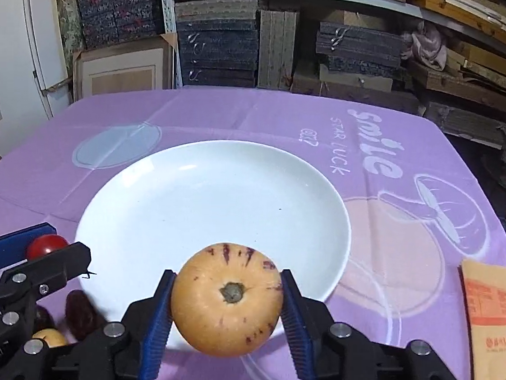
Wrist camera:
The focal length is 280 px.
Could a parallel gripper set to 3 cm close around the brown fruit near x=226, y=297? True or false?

false

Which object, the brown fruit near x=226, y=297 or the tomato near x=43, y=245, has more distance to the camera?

the tomato

